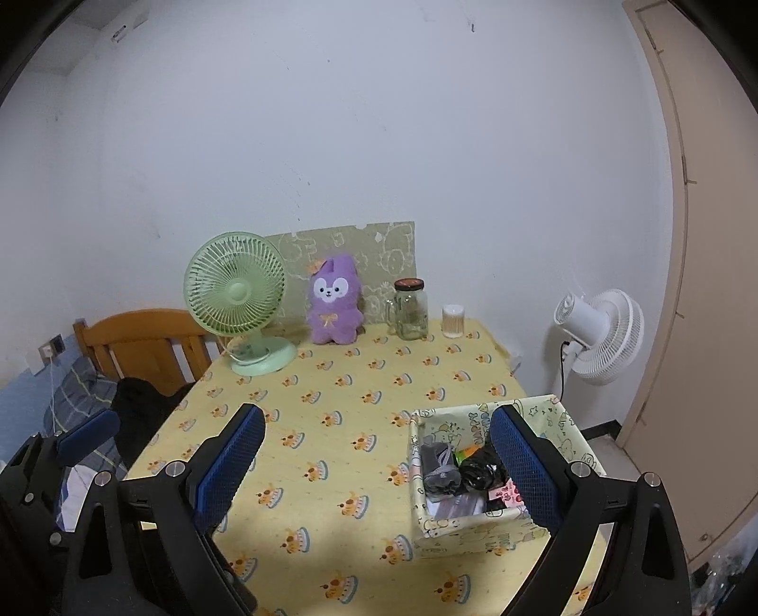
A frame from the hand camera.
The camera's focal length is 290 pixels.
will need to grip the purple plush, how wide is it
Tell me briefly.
The true width of the purple plush is 12 cm.
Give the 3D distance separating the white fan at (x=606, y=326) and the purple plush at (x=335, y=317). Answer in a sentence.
Measured point to point, the white fan at (x=606, y=326) and the purple plush at (x=335, y=317) are 74 cm apart.
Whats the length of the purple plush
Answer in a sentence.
The longest measurement of the purple plush is around 22 cm.
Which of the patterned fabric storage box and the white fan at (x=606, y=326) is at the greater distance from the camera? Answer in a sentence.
Given the patterned fabric storage box and the white fan at (x=606, y=326), the farther one from the lens is the white fan.
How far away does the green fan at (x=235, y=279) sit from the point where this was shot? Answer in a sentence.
The z-distance from the camera to the green fan at (x=235, y=279) is 50 cm.
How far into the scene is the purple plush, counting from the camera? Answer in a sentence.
In camera coordinates, the purple plush has a depth of 71 cm.
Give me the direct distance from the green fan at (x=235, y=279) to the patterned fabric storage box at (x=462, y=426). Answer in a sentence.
As the crow flies, the green fan at (x=235, y=279) to the patterned fabric storage box at (x=462, y=426) is 46 cm.
